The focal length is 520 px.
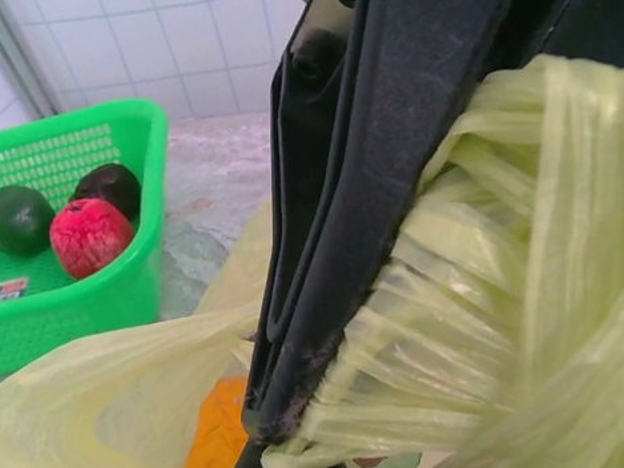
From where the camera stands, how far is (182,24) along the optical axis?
0.67 m

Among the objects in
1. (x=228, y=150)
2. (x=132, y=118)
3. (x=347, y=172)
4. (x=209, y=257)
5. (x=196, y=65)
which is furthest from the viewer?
(x=196, y=65)

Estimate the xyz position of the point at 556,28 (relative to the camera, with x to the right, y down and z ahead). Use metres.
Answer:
(0.031, -0.026, 0.069)

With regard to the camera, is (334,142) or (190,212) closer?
(334,142)

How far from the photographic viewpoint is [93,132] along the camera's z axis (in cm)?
50.2

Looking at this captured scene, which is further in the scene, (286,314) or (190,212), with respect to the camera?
(190,212)

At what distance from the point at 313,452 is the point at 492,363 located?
27mm

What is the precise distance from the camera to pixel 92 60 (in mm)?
717

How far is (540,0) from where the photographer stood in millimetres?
67

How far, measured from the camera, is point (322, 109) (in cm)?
10.4

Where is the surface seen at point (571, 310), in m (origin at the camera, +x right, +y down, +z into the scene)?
(0.031, 0.009, 0.064)

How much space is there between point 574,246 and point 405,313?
2.1 centimetres

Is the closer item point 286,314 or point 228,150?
point 286,314

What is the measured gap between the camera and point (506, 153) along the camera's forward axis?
0.06 m

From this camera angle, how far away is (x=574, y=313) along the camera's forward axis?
0.06 meters

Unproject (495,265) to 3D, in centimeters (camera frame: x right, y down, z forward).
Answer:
(2.2, 0.4, 6.3)

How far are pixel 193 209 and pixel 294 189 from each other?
1.429 feet

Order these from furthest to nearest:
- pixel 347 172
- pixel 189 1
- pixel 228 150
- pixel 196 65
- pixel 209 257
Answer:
pixel 196 65
pixel 189 1
pixel 228 150
pixel 209 257
pixel 347 172

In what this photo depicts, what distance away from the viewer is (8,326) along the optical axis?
0.33 metres

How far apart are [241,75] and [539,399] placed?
2.243 feet

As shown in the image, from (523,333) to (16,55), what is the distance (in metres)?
0.81

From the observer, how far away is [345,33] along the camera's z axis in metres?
0.10
